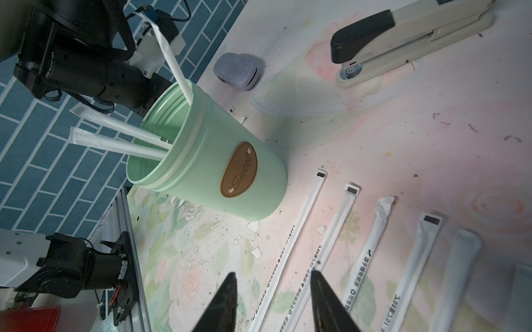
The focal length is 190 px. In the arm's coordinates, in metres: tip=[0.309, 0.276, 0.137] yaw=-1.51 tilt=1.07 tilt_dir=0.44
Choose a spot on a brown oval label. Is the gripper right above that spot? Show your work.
Brown oval label: pixel (241, 170)
Going straight down, the gripper lands at: (338, 280)
Error right in the image ≈ -0.059 m
Error up in the image ≈ 0.092 m
Image right, in the arm's axes = (cos(yaw), sin(yaw)) = (cos(-1.51), sin(-1.51)) = (0.061, -0.998)
Image up, in the arm's axes = (-sin(yaw), cos(yaw)) = (0.998, 0.061)
Move = error right × image right + error up × image up = -0.059 × (0.061, -0.998) + 0.092 × (0.998, 0.061) = (0.088, 0.064) m
Goal = tip + move = (0.309, 0.276) + (0.088, 0.064) = (0.397, 0.340) m
Distance to move = √(0.088² + 0.064²) = 0.109 m
Lined up (within 0.02 m)? 0.109 ≥ 0.02, so no
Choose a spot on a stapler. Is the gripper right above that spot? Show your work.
Stapler: pixel (390, 38)
Going straight down, the gripper lands at: (338, 280)
Error right in the image ≈ 0.105 m
Error up in the image ≈ 0.221 m
Image right, in the arm's axes = (cos(yaw), sin(yaw)) = (cos(-1.51), sin(-1.51)) = (0.061, -0.998)
Image up, in the arm's axes = (-sin(yaw), cos(yaw)) = (0.998, 0.061)
Move = error right × image right + error up × image up = 0.105 × (0.061, -0.998) + 0.221 × (0.998, 0.061) = (0.227, -0.091) m
Goal = tip + move = (0.309, 0.276) + (0.227, -0.091) = (0.536, 0.185) m
Distance to move = √(0.227² + (-0.091)²) = 0.245 m
Lined up (within 0.02 m)? 0.245 ≥ 0.02, so no
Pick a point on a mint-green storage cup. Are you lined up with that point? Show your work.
Mint-green storage cup: pixel (206, 133)
Going straight down, the gripper lands at: (338, 280)
Error right in the image ≈ -0.055 m
Error up in the image ≈ 0.101 m
Image right, in the arm's axes = (cos(yaw), sin(yaw)) = (cos(-1.51), sin(-1.51)) = (0.061, -0.998)
Image up, in the arm's axes = (-sin(yaw), cos(yaw)) = (0.998, 0.061)
Move = error right × image right + error up × image up = -0.055 × (0.061, -0.998) + 0.101 × (0.998, 0.061) = (0.097, 0.061) m
Goal = tip + move = (0.309, 0.276) + (0.097, 0.061) = (0.406, 0.337) m
Distance to move = √(0.097² + 0.061²) = 0.115 m
Lined up (within 0.02 m)? 0.115 ≥ 0.02, so no
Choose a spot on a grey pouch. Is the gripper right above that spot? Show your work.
Grey pouch: pixel (235, 69)
Going straight down, the gripper lands at: (338, 280)
Error right in the image ≈ -0.145 m
Error up in the image ≈ 0.367 m
Image right, in the arm's axes = (cos(yaw), sin(yaw)) = (cos(-1.51), sin(-1.51)) = (0.061, -0.998)
Image up, in the arm's axes = (-sin(yaw), cos(yaw)) = (0.998, 0.061)
Move = error right × image right + error up × image up = -0.145 × (0.061, -0.998) + 0.367 × (0.998, 0.061) = (0.357, 0.167) m
Goal = tip + move = (0.309, 0.276) + (0.357, 0.167) = (0.666, 0.443) m
Distance to move = √(0.357² + 0.167²) = 0.394 m
Lined up (within 0.02 m)? 0.394 ≥ 0.02, so no
